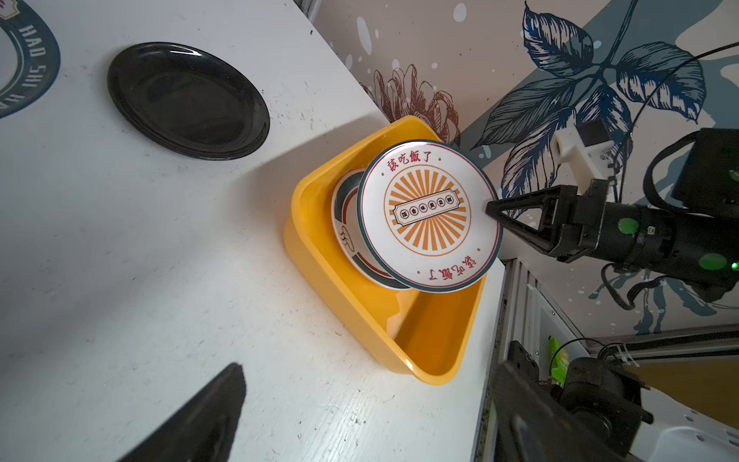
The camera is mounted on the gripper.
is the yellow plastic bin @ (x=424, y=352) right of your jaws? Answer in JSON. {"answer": true}
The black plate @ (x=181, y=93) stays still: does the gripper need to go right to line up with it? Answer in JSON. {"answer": false}
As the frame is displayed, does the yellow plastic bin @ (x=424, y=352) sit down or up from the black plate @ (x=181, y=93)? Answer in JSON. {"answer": "down"}
